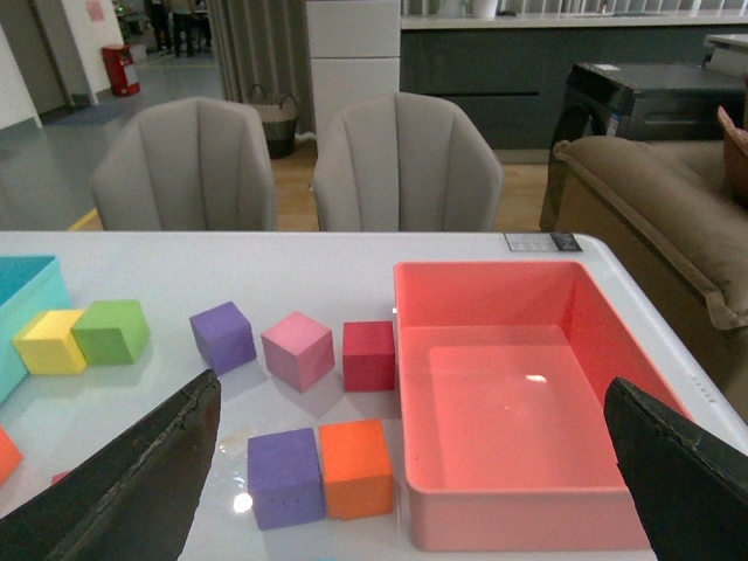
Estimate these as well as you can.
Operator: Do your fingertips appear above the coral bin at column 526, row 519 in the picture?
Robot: Yes.
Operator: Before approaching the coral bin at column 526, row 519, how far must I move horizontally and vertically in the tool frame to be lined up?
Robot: Right by 113 millimeters and down by 276 millimeters.
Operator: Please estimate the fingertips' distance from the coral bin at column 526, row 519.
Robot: 334 millimeters.
